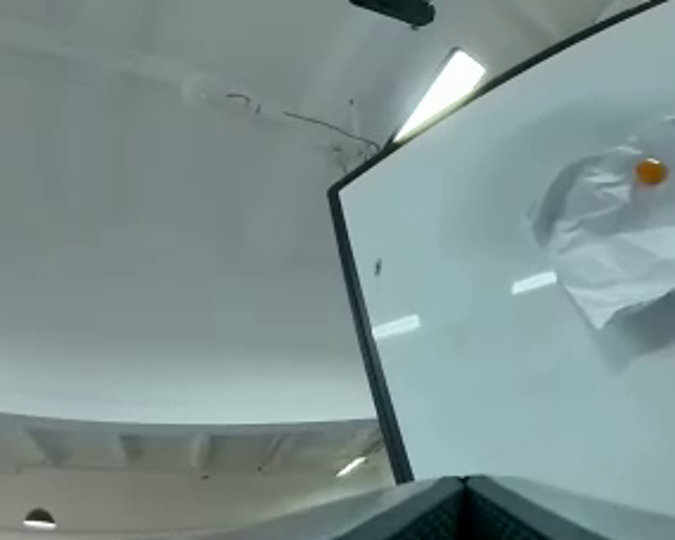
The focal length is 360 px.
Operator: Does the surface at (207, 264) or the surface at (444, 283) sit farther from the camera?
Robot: The surface at (207, 264).
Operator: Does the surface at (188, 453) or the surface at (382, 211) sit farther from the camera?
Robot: The surface at (188, 453).
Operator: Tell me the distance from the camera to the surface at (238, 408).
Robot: About 2.59 meters.
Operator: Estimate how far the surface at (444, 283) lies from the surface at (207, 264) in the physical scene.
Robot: About 2.96 meters.
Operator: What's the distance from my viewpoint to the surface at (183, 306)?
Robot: About 2.84 meters.
